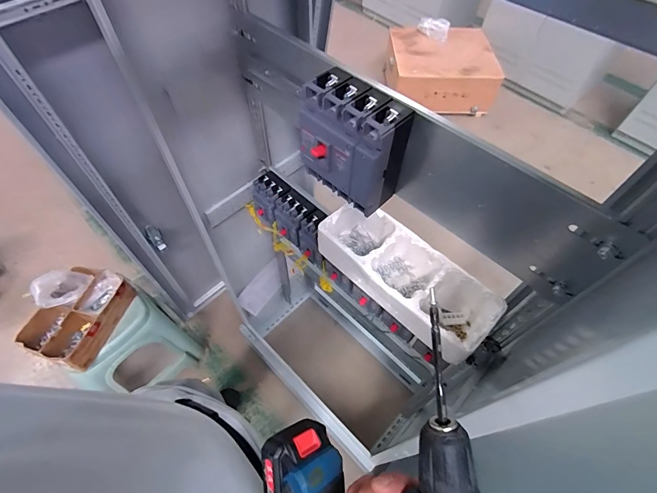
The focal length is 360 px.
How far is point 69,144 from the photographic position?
2.040 feet

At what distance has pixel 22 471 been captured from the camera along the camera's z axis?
0.195 meters

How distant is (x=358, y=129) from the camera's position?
0.455 m

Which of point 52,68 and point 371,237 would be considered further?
point 371,237

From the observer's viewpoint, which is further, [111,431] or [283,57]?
[283,57]

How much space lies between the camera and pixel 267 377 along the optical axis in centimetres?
141.5

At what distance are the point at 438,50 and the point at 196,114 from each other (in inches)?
77.95

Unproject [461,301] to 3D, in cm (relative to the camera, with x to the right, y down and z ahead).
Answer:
(24.7, 10.3, 66.3)

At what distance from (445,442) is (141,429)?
0.243m

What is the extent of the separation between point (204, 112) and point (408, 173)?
0.449 metres

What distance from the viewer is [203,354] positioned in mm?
1462

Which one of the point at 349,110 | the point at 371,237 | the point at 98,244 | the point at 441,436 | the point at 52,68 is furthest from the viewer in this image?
the point at 98,244

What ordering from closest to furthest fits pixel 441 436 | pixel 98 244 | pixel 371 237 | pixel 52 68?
pixel 441 436, pixel 52 68, pixel 371 237, pixel 98 244

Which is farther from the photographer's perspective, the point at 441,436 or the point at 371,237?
the point at 371,237

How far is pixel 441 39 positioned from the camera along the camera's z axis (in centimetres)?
226.3

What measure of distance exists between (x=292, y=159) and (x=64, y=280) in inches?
30.25

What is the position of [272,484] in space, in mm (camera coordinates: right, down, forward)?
(-56, 237, 355)

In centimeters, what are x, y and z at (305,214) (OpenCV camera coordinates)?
(-5.2, -7.1, 79.6)

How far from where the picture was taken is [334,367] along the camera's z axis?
1499mm

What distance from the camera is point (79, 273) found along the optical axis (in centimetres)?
108.0

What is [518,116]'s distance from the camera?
2.363 m

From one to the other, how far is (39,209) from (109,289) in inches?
47.82

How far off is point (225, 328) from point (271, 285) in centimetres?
41.7
